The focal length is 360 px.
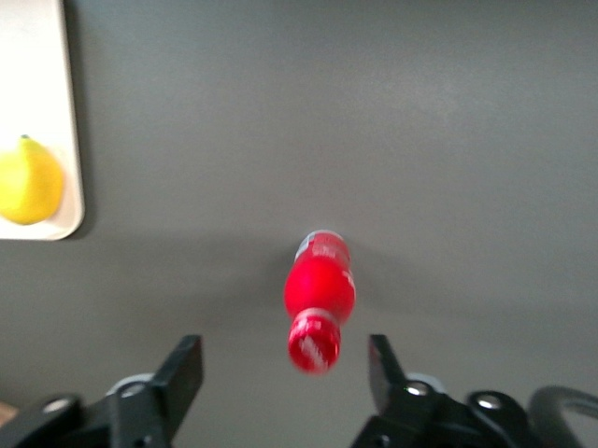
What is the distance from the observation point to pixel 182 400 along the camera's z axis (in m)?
0.124

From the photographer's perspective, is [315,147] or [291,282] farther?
[315,147]

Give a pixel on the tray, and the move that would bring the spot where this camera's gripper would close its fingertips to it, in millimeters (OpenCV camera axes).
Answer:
(37,93), offset (-251, -182, 195)

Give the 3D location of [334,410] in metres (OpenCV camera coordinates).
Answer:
(0.034, 0.201, 0.386)

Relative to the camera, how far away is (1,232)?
0.378 metres

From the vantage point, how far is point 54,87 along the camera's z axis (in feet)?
1.140

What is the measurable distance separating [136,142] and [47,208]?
0.108 metres

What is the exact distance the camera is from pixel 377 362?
0.390 feet

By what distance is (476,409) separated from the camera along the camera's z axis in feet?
0.298

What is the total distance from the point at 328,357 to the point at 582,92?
0.326 m

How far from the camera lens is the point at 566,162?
0.326 metres

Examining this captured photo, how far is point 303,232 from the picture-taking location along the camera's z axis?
0.356 meters

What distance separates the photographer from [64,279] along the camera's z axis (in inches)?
15.15

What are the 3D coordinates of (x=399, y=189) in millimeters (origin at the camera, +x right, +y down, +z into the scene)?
(91, -33, 341)

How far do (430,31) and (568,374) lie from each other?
36.2cm

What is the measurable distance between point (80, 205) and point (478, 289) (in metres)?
0.407

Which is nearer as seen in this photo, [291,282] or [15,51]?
[291,282]
